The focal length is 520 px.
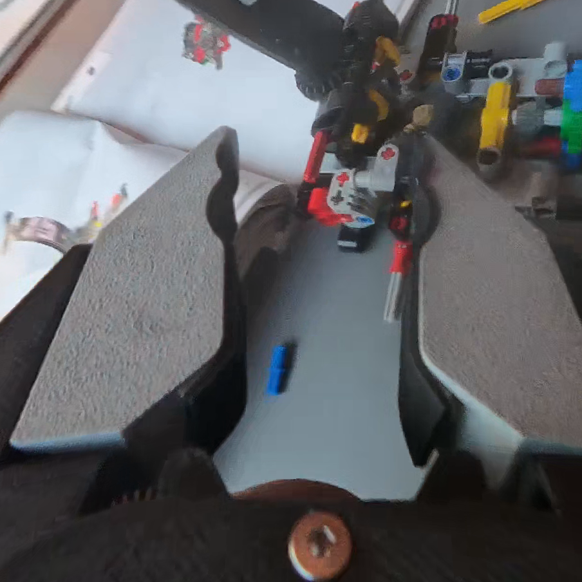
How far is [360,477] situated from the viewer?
6.69 inches

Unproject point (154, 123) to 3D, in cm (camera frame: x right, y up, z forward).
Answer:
(-6.8, 8.7, 25.4)

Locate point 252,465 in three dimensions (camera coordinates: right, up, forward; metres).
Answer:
(-0.012, -0.053, 0.187)

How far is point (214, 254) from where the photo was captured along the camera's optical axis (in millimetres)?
92

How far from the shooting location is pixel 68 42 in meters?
0.327

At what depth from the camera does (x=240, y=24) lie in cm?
13.0

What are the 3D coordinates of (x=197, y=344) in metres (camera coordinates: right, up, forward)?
(-0.013, -0.006, 0.078)

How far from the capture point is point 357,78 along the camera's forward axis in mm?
140

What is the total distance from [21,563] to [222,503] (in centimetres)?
1.9

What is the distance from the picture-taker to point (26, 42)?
353 millimetres

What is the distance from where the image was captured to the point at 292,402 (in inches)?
7.33

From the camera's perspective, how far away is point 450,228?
0.094 metres

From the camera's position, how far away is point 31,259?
243mm
